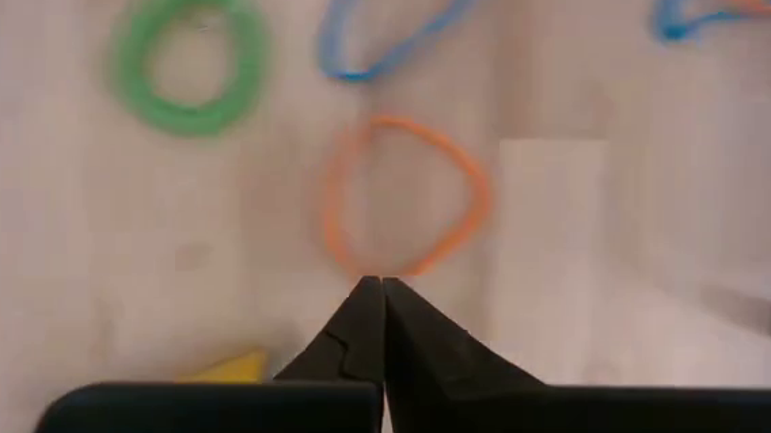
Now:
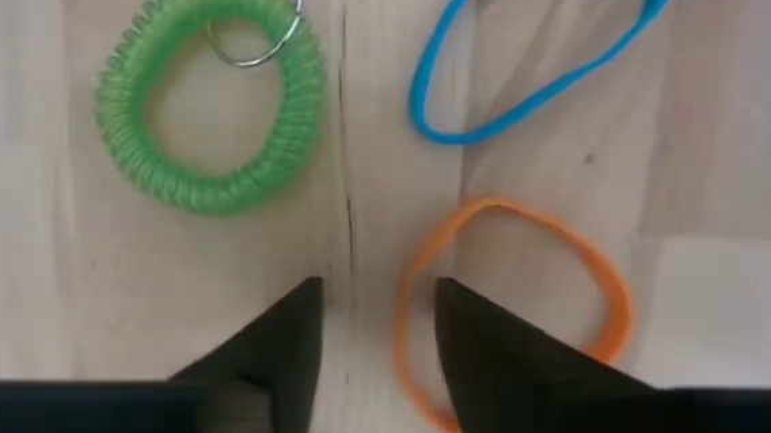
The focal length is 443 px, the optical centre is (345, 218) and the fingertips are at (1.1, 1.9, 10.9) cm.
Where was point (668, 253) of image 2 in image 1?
[507, 148]
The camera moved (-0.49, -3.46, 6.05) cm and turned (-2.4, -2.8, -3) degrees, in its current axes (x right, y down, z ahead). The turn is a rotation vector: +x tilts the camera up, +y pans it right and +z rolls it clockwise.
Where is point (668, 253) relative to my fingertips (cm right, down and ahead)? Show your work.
Same point in image 1: (507, 148)
Lens distortion: small
With the camera's turn undone = (507, 148) rotated by (2.4, 2.8, 3) degrees = (537, 137)
Shift in x = 537 − 668 = -131 px
Pixels from centre = 537 − 345 = 192 px
Depth = (focal length × move right − pixels from centre × move ahead) ÷ shift = (443 × (-0.49) − 192 × 6.05) ÷ (-131) = (-217.07 − 1161.6) ÷ (-131) = -1378.67 ÷ (-131) = 10.5 cm
Right of the camera = (x − centre x) × depth ÷ focal length = (668 − 345) × 10.5 ÷ 443 = 7.7 cm
Down from the camera = (y − centre y) × depth ÷ focal length = (253 − 218) × 10.5 ÷ 443 = 0.8 cm
Offset = (right, down, depth) − fingertips = (7.7, 0.8, 10.5) − (1.1, 1.9, 10.9) = (6.6, -1.1, -0.4) cm
Between the fingers? no
